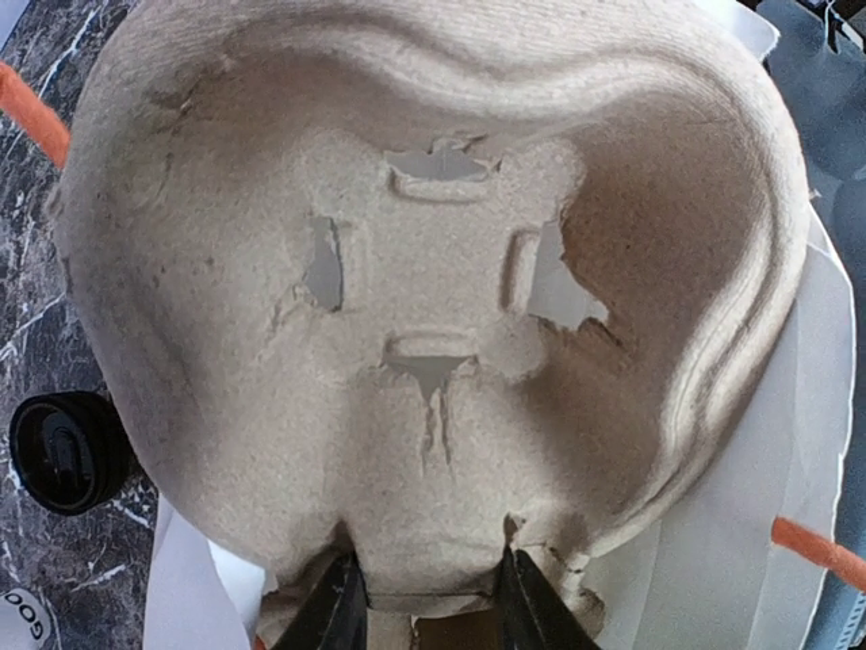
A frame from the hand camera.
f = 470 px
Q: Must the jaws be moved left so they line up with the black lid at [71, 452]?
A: yes
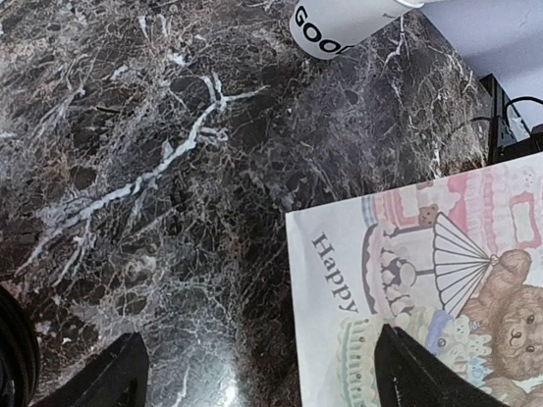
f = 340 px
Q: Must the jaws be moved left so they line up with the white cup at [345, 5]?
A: no
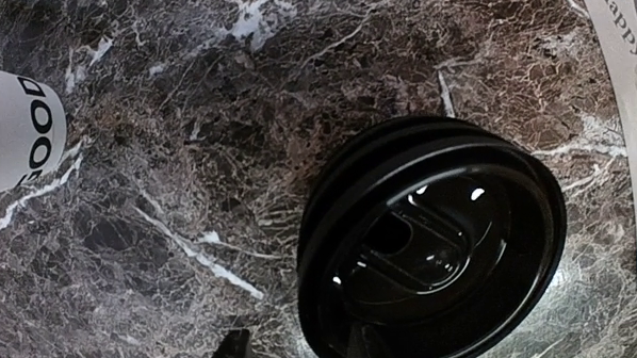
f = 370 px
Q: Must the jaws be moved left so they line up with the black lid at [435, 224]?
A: no
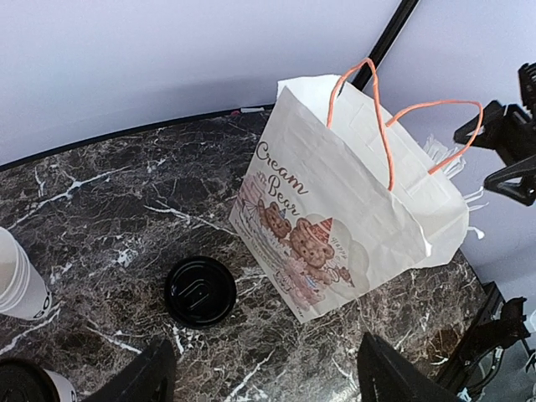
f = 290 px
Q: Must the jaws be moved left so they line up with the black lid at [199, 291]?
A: yes
